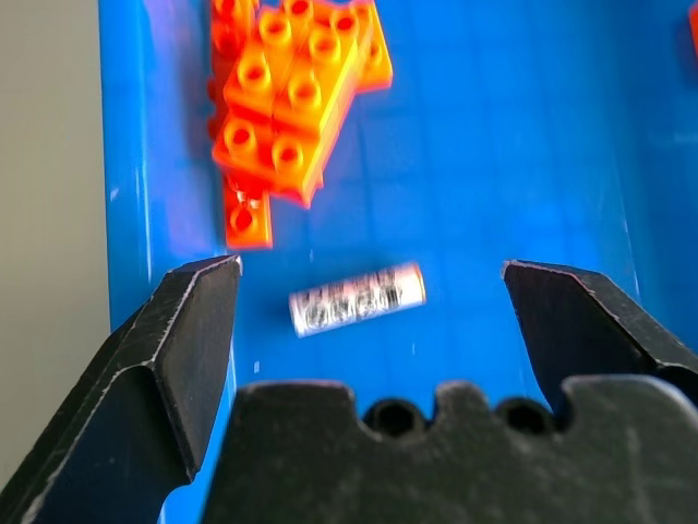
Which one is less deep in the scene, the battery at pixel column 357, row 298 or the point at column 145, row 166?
The point at column 145, row 166.
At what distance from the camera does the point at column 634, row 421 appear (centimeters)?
~4.8 cm.
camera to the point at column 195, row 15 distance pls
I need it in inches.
~6.2 in.
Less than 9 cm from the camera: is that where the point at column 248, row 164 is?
No.
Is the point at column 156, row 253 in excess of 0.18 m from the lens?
No.
